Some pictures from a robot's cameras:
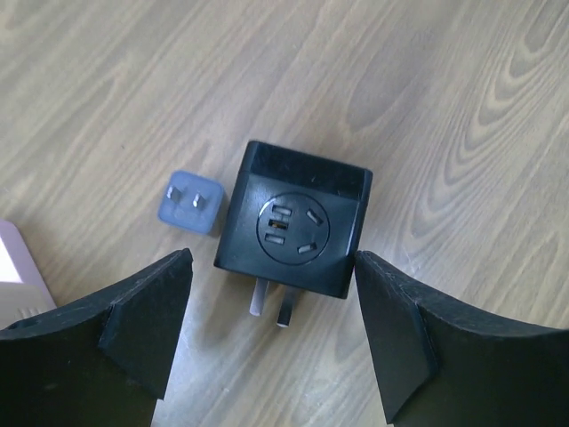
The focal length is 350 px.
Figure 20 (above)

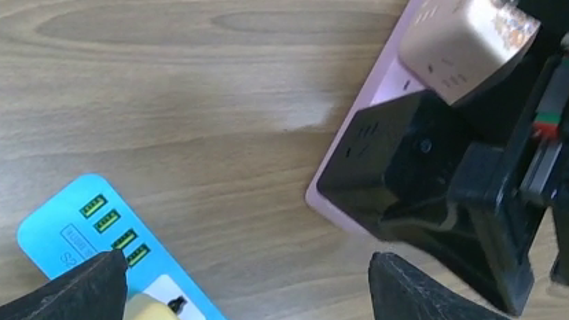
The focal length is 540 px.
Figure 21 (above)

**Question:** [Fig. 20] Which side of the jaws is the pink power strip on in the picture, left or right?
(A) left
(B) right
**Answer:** A

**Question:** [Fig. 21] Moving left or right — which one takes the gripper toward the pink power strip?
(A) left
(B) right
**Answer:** B

